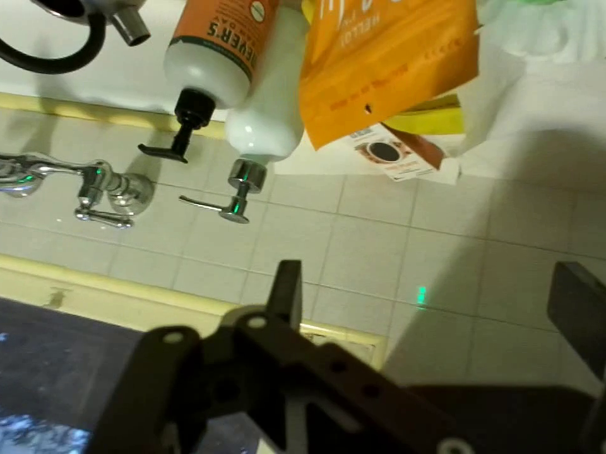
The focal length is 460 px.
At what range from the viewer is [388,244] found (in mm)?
664

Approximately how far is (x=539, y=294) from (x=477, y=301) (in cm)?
8.2

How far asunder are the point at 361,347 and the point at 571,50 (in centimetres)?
43.8

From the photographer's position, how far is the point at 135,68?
0.74 m

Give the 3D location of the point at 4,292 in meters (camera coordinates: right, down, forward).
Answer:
(-0.509, 0.112, 0.836)

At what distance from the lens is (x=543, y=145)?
0.53 meters

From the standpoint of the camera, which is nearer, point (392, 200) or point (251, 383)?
point (251, 383)

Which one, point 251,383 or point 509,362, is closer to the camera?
point 251,383

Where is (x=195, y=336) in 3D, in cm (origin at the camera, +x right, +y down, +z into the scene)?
(-2.5, 2.6, 11.1)

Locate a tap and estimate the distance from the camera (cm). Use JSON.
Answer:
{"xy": [92, 181], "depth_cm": 67.5}

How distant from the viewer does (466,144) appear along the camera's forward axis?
50.3 cm

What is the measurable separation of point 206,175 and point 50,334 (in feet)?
1.35

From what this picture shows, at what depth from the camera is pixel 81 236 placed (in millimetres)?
767

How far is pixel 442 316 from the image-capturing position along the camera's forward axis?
0.62 m

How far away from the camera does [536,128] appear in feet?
1.65

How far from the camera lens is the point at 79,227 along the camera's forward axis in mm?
772

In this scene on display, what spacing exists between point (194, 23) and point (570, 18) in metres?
0.27

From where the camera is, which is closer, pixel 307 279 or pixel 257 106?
pixel 257 106
